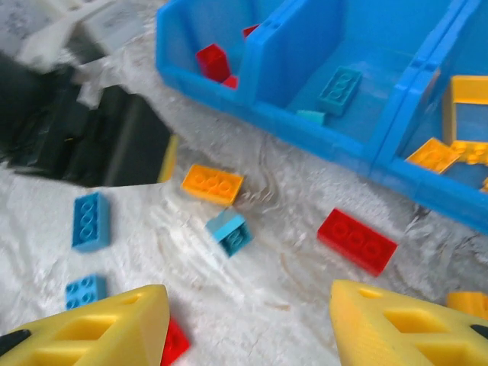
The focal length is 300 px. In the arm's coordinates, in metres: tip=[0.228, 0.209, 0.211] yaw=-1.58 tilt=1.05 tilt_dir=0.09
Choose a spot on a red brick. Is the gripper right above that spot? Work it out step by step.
Red brick: at (357, 241)
Going straight down, the gripper lands at: (286, 350)
Gap right in the image ~ 0.073 m
Gap up in the image ~ 0.083 m
Image right, in the arm's axes = (cos(yaw), sin(yaw)) = (cos(-1.58), sin(-1.58)) = (-0.009, -1.000)
Image up, in the arm's axes = (-sin(yaw), cos(yaw)) = (1.000, -0.009)
Move = gap right * image right + gap up * image up = 0.073 * (-0.009, -1.000) + 0.083 * (1.000, -0.009) = (0.082, -0.074) m
Target = tip + move = (0.228, 0.209) + (0.082, -0.074) = (0.310, 0.135) m
Distance to move = sqrt(0.082**2 + (-0.074)**2) = 0.110 m
Lined up (within 0.02 m)? 0.110 >= 0.02, so no
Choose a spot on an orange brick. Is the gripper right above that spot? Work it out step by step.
Orange brick: at (212, 184)
Going straight down, the gripper lands at: (286, 350)
Gap right in the image ~ -0.065 m
Gap up in the image ~ 0.161 m
Image right, in the arm's axes = (cos(yaw), sin(yaw)) = (cos(-1.58), sin(-1.58)) = (-0.009, -1.000)
Image up, in the arm's axes = (-sin(yaw), cos(yaw)) = (1.000, -0.009)
Move = gap right * image right + gap up * image up = -0.065 * (-0.009, -1.000) + 0.161 * (1.000, -0.009) = (0.162, 0.064) m
Target = tip + move = (0.228, 0.209) + (0.162, 0.064) = (0.390, 0.273) m
Distance to move = sqrt(0.162**2 + 0.064**2) = 0.174 m
Lined up (within 0.02 m)? 0.174 >= 0.02, so no
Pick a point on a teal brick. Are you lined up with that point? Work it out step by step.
Teal brick: at (229, 231)
Going straight down, the gripper lands at: (286, 350)
Gap right in the image ~ -0.039 m
Gap up in the image ~ 0.091 m
Image right, in the arm's axes = (cos(yaw), sin(yaw)) = (cos(-1.58), sin(-1.58)) = (-0.009, -1.000)
Image up, in the arm's axes = (-sin(yaw), cos(yaw)) = (1.000, -0.009)
Move = gap right * image right + gap up * image up = -0.039 * (-0.009, -1.000) + 0.091 * (1.000, -0.009) = (0.091, 0.038) m
Target = tip + move = (0.228, 0.209) + (0.091, 0.038) = (0.319, 0.247) m
Distance to move = sqrt(0.091**2 + 0.038**2) = 0.099 m
Lined up (within 0.02 m)? 0.099 >= 0.02, so no
